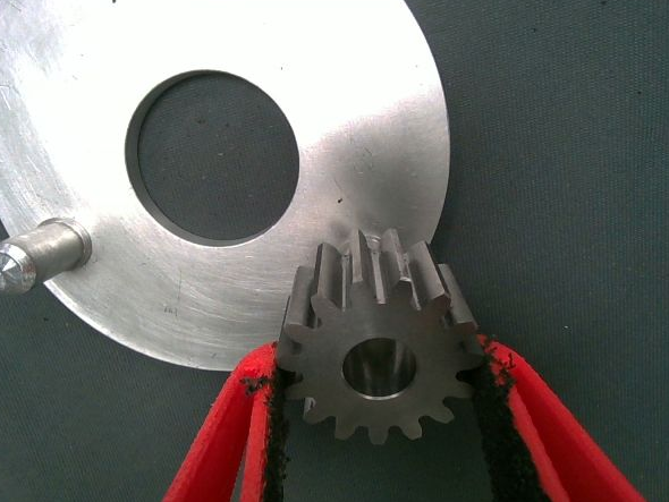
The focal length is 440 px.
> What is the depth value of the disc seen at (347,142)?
12.6 centimetres
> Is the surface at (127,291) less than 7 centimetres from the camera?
no
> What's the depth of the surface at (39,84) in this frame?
12.2 centimetres
